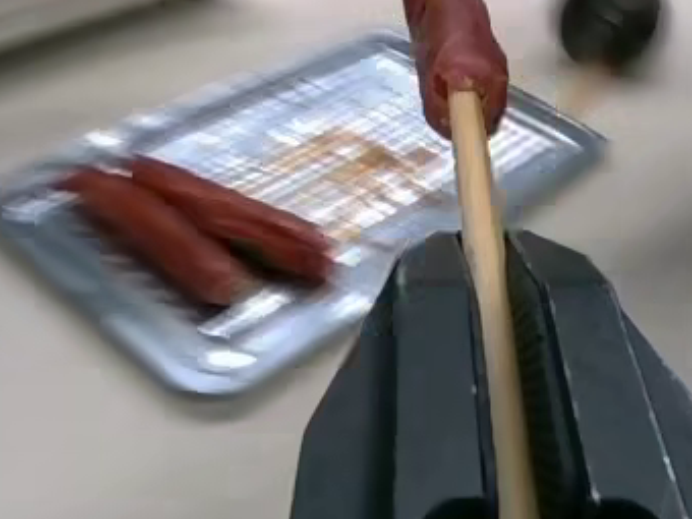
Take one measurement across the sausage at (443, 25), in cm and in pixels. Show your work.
True size ≈ 1.5 cm
Endpoints: (409, 33), (489, 16)
Size in the image = √((489 - 409)² + (33 - 16)²) = 82 px
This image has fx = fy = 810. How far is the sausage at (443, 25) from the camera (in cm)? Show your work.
Distance = focal length · true size / size in the image = 810 · 1.5 / 82 = 14.8 cm
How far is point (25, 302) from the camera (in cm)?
24.7
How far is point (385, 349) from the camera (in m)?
0.07
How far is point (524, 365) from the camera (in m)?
0.08
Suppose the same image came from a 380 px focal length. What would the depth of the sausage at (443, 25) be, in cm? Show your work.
Distance = focal length · true size / size in the image = 380 · 1.5 / 82 = 7.0 cm
